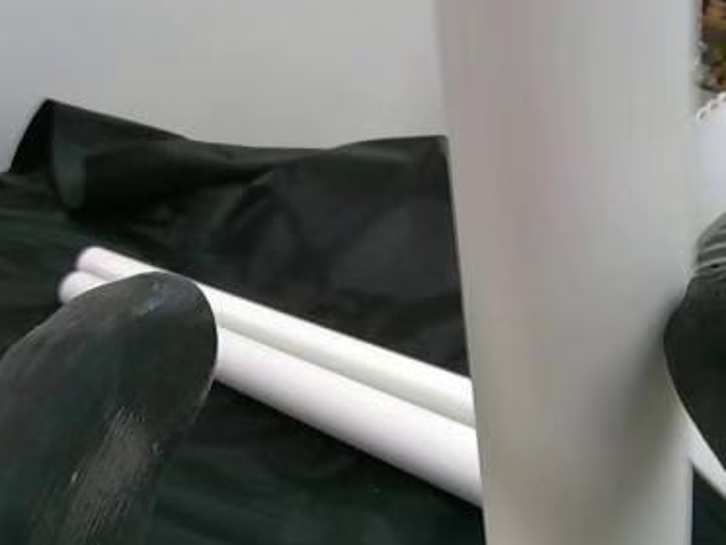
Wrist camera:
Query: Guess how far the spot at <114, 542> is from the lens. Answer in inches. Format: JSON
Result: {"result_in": 2.8}
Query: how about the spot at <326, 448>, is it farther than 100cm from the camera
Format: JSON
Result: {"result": false}
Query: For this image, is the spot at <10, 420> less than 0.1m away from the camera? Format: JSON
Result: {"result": true}
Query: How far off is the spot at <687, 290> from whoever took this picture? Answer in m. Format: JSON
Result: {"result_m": 0.092}
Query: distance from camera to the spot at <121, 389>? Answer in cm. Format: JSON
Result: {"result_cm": 7.2}
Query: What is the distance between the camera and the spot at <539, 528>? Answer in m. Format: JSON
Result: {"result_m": 0.106}
